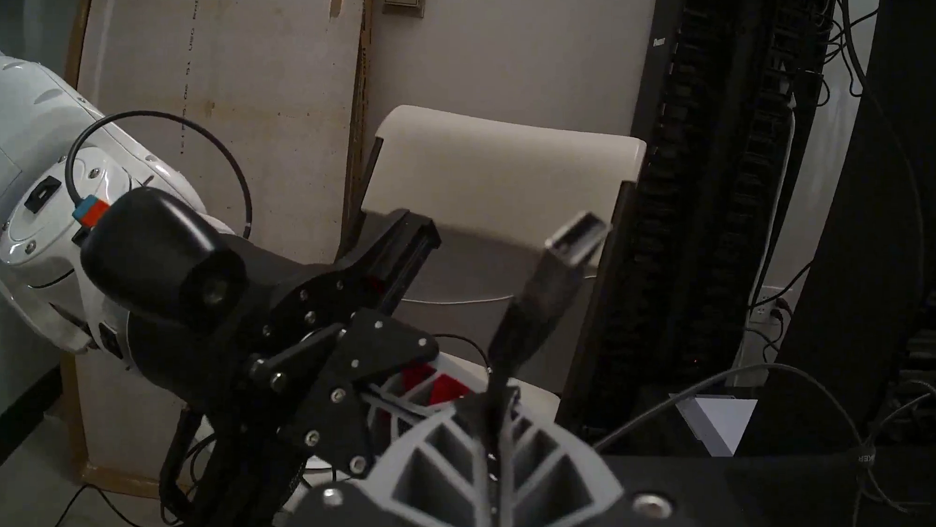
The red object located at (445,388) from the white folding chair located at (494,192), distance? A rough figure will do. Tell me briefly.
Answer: Around 677mm, point to point.
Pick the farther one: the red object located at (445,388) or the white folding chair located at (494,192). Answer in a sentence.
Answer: That's the white folding chair.
